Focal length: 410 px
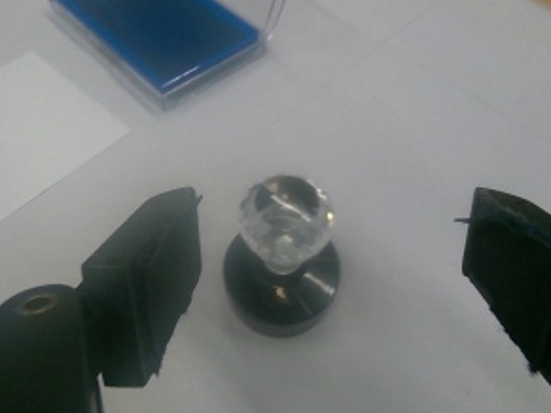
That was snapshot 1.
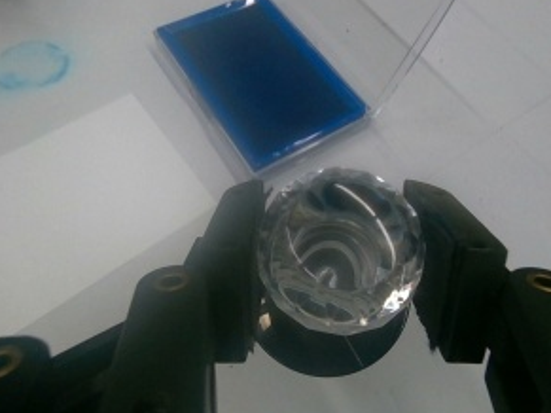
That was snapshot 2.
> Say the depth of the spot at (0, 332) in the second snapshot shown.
I'd estimate 0.210 metres.
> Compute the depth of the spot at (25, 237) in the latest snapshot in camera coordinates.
Estimated at 0.233 metres.
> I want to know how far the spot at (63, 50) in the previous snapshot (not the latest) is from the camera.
Close to 0.290 metres.
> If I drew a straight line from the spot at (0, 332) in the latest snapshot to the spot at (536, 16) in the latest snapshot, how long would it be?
I'd say 0.425 metres.
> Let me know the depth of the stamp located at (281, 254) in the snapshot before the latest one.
0.143 metres, roughly.
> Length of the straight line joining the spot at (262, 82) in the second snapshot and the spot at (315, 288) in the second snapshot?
Close to 0.207 metres.
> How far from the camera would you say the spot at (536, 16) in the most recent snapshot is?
Roughly 0.320 metres from the viewpoint.
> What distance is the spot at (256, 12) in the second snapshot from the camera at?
About 0.295 metres from the camera.
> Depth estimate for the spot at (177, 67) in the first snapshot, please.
Somewhere near 0.264 metres.
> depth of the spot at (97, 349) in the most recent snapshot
About 0.069 metres from the camera.
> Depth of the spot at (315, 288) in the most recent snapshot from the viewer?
Roughly 0.083 metres.
